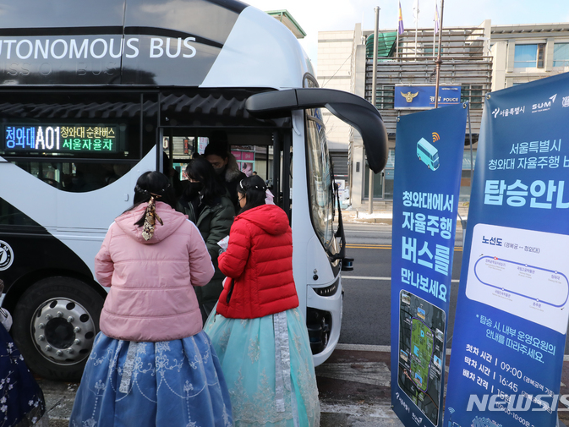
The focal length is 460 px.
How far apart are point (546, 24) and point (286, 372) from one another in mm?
29716

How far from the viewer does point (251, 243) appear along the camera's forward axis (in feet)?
9.35

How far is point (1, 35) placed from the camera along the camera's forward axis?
3849 mm

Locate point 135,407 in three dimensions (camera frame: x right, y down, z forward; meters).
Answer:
(-0.77, 1.01, 2.38)

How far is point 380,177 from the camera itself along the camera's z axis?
2244 centimetres

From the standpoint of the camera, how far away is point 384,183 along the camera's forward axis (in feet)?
72.9

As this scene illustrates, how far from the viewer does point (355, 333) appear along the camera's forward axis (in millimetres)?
5449

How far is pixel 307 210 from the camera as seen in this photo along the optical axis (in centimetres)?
366

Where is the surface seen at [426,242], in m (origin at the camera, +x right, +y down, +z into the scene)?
(0.94, 0.19, 2.99)

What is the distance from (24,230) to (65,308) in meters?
0.73

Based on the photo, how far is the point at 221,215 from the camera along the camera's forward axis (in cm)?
360

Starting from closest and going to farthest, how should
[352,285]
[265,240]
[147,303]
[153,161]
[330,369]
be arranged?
[147,303] → [265,240] → [153,161] → [330,369] → [352,285]

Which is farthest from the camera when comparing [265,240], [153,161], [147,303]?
[153,161]

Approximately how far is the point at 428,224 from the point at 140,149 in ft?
7.54

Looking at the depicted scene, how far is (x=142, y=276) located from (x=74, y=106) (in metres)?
2.10

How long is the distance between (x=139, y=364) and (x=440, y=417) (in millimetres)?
1879

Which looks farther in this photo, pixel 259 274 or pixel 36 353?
pixel 36 353

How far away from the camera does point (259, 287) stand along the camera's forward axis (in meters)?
2.90

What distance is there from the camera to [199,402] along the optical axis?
2.45m

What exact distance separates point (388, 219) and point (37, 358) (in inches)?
646

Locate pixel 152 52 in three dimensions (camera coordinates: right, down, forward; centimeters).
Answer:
(-107, -131, 372)

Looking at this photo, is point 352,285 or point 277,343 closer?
point 277,343
